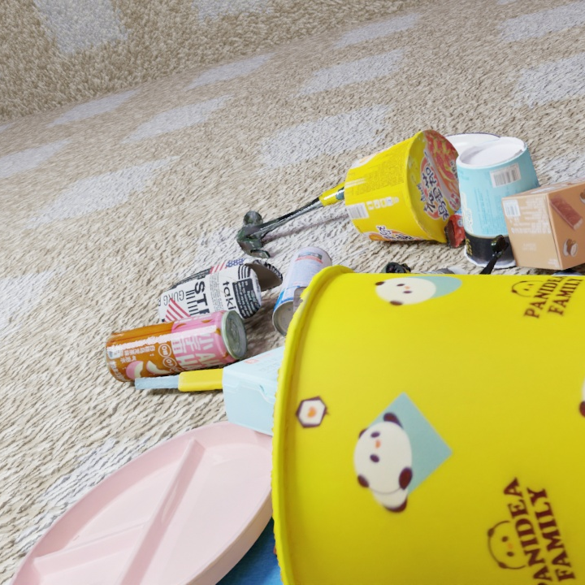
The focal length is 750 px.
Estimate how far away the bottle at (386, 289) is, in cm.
71.3
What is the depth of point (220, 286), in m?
0.85
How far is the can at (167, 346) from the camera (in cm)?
81.9
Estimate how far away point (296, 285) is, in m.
0.83
